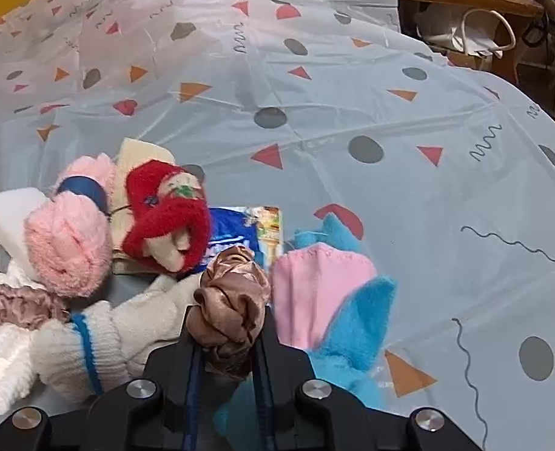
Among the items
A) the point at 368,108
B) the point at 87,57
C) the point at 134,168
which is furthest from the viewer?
the point at 87,57

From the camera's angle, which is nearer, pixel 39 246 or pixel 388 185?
pixel 39 246

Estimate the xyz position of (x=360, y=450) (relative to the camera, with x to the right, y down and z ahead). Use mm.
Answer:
(17, 42, 60)

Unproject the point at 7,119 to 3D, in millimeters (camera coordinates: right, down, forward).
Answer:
(-319, -129, 347)

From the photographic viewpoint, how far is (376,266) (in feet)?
0.785

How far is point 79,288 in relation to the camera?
0.172 metres

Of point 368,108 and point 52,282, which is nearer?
point 52,282

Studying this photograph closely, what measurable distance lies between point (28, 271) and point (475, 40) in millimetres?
991

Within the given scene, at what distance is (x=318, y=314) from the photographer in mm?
165

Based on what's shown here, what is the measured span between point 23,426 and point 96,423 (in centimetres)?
1.6

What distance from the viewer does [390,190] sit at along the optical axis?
0.925ft

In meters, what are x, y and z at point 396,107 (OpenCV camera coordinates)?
(0.123, -0.117, 0.351)

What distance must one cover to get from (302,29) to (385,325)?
1.341 ft

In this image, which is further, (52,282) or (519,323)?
(519,323)

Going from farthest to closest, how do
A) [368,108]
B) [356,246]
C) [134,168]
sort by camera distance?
1. [368,108]
2. [134,168]
3. [356,246]

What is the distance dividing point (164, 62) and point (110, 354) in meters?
0.323

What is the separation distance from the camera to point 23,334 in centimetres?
16.6

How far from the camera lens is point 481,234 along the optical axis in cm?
25.4

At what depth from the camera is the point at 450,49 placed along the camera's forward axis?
2.385ft

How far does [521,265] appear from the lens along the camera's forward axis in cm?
23.5

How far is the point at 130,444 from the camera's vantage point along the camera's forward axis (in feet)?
0.193

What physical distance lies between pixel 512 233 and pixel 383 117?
16.3 centimetres

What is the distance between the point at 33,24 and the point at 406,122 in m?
0.749
